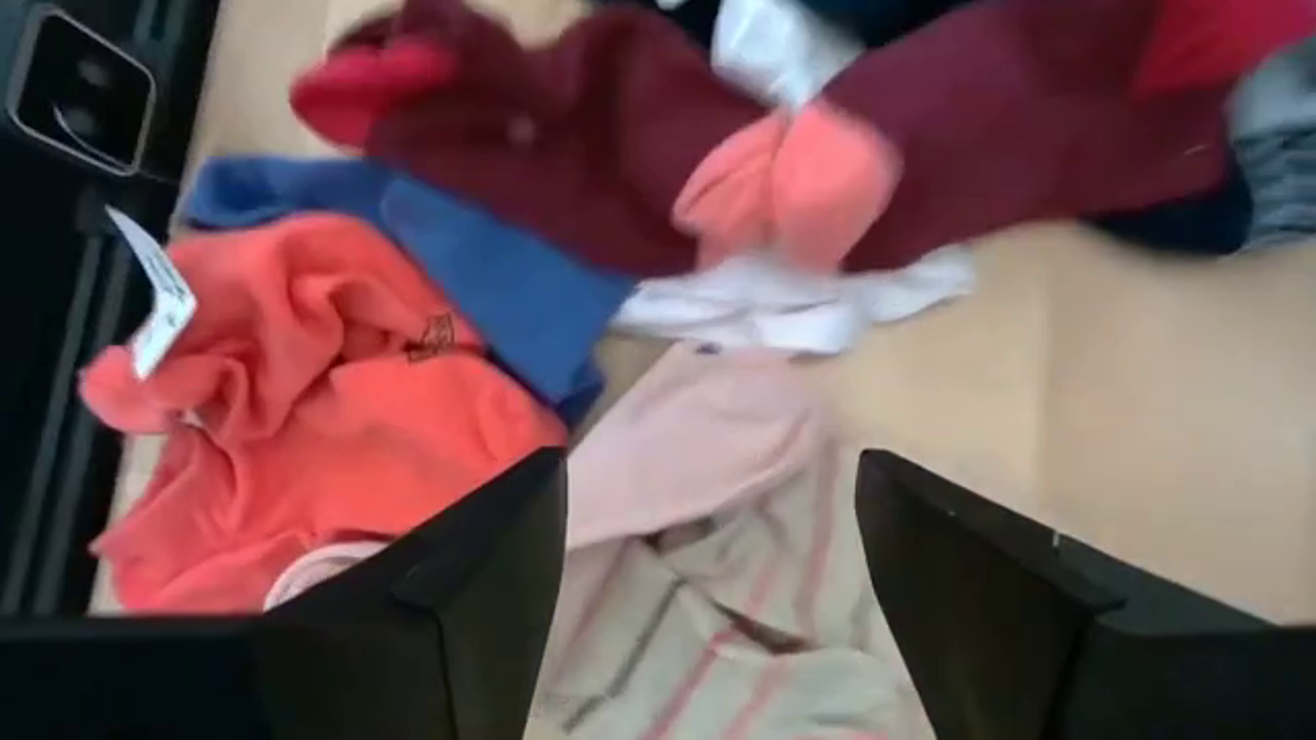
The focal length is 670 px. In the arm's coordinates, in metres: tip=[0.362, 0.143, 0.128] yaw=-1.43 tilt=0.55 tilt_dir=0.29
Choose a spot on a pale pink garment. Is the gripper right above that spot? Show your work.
Pale pink garment: at (689, 463)
Where the gripper would land: (720, 487)
Error right in the picture: about -0.010 m
Error up in the picture: about 0.007 m
Picture right, in the arm's axes = (cos(yaw), sin(yaw)) = (cos(-1.43), sin(-1.43)) = (0.140, -0.990)
Picture up, in the arm's axes = (-sin(yaw), cos(yaw)) = (0.990, 0.140)
Move = error right * picture right + error up * picture up = -0.010 * (0.140, -0.990) + 0.007 * (0.990, 0.140) = (0.006, 0.011) m
New position = tip + move = (0.362, 0.143) + (0.006, 0.011) = (0.368, 0.154) m
Distance to move = sqrt(0.006^2 + 0.011^2) = 0.013 m
Lined up (within 0.02 m)? 0.013 < 0.02, so yes
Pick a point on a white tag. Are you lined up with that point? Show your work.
White tag: at (163, 317)
Where the gripper would land: (720, 487)
Error right in the picture: about -0.165 m
Error up in the picture: about 0.049 m
Picture right, in the arm's axes = (cos(yaw), sin(yaw)) = (cos(-1.43), sin(-1.43)) = (0.140, -0.990)
Picture up, in the arm's axes = (-sin(yaw), cos(yaw)) = (0.990, 0.140)
Move = error right * picture right + error up * picture up = -0.165 * (0.140, -0.990) + 0.049 * (0.990, 0.140) = (0.025, 0.170) m
New position = tip + move = (0.362, 0.143) + (0.025, 0.170) = (0.387, 0.313) m
Distance to move = sqrt(0.025^2 + 0.170^2) = 0.172 m
Lined up (within 0.02 m)? 0.172 >= 0.02, so no
